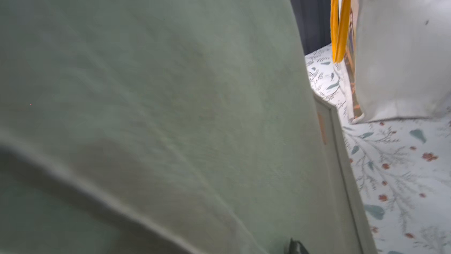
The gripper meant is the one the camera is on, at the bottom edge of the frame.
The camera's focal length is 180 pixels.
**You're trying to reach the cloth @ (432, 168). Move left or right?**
right

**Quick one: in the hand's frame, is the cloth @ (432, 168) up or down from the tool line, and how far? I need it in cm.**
5.9 centimeters down

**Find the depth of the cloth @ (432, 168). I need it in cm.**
27.1 centimeters

